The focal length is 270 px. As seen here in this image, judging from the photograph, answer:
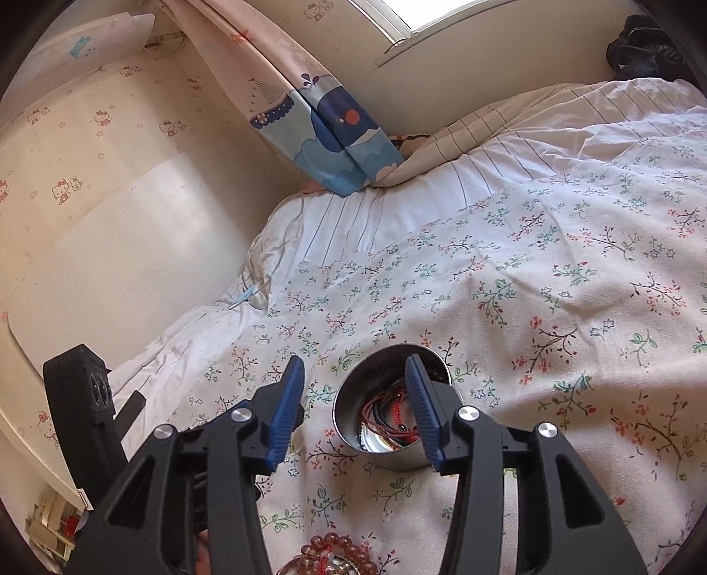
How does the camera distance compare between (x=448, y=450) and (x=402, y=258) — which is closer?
(x=448, y=450)

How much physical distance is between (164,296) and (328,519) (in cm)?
81.0

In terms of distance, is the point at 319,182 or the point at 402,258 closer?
the point at 402,258

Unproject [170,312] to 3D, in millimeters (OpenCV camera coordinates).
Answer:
(-578, 49, 709)

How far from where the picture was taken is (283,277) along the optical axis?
66.7 cm

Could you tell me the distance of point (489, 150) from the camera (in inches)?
20.70

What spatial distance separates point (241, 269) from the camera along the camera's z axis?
0.925 m

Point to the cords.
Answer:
[388,415]

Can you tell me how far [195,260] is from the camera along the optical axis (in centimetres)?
80.6

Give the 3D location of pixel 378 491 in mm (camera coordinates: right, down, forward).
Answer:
(18, 155, 176)

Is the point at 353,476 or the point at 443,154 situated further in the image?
the point at 443,154

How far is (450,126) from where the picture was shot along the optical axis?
2.327 ft

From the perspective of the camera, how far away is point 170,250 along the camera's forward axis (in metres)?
0.742

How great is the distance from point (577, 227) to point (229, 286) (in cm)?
94.9

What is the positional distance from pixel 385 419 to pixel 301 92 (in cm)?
97.1

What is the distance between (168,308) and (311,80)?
0.895m

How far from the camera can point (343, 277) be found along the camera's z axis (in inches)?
21.30

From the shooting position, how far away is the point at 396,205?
689mm
